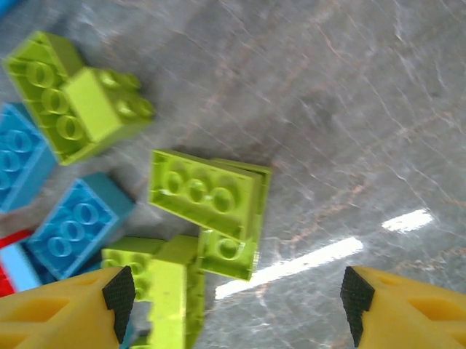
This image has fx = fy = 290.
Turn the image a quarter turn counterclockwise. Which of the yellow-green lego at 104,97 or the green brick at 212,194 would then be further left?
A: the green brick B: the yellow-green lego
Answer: B
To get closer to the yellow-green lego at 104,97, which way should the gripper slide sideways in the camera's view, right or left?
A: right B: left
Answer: B
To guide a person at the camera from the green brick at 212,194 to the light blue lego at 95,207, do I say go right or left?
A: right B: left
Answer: B
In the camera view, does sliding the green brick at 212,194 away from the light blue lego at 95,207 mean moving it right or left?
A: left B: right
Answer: B
